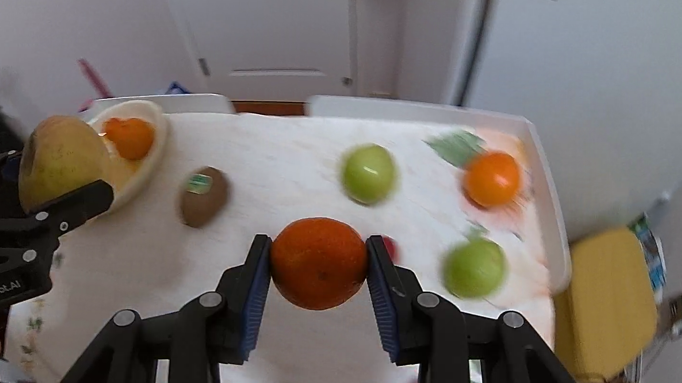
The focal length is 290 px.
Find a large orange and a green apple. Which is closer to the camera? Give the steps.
Large orange: pixel (319, 261), depth ~ 9.9 cm
Green apple: pixel (369, 173), depth ~ 24.7 cm
Compare the depths: 9.9 < 24.7
Answer: large orange
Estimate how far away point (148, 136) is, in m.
0.326
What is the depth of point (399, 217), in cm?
26.6
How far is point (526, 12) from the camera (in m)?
0.239
